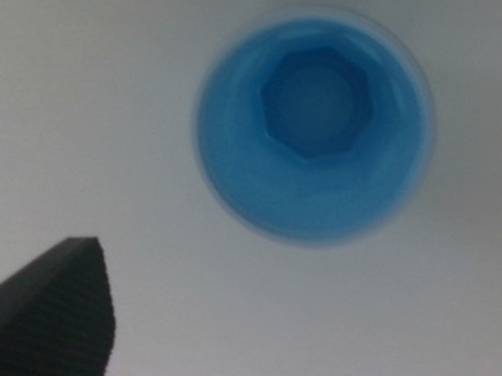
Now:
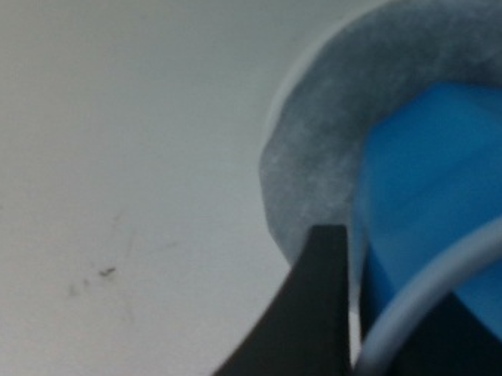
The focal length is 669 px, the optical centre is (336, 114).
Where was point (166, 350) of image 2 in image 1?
out of view
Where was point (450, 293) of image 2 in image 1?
on the gripper
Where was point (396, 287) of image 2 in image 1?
on the gripper
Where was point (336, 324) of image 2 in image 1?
on the gripper
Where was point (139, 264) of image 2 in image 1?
out of view
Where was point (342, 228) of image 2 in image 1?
on the gripper
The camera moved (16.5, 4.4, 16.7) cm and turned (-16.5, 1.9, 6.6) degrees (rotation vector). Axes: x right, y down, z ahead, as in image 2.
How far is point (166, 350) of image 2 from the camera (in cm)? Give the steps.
Match in image 1: out of view, so can't triangulate
Estimated depth ≈ 16.9 cm
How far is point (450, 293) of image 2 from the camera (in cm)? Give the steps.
Match in image 1: it moves with the camera, so can't triangulate
Estimated depth ≈ 8.9 cm
